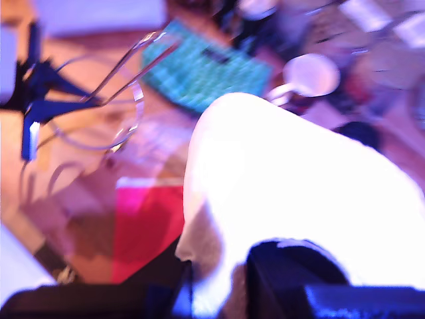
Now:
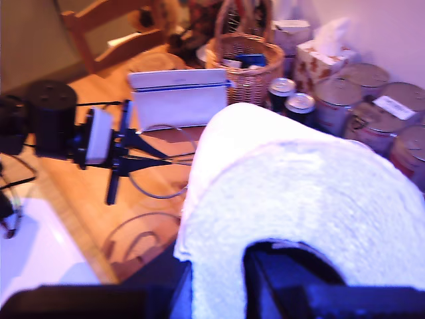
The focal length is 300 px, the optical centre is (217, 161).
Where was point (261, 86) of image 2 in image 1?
out of view
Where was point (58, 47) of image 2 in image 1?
out of view
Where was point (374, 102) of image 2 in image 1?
[341, 6]
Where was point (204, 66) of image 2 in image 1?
out of view
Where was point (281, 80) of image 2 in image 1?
out of view
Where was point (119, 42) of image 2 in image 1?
out of view
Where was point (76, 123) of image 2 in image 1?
out of view
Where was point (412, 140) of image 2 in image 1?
[378, 59]
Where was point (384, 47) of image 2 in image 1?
out of view
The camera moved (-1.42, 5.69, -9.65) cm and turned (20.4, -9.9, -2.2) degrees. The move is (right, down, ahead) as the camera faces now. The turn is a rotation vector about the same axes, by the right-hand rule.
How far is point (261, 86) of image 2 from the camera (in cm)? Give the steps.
In image 1: out of view, so can't triangulate
Estimated depth ≈ 73.2 cm
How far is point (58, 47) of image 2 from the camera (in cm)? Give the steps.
In image 1: out of view, so can't triangulate
Estimated depth ≈ 180.1 cm
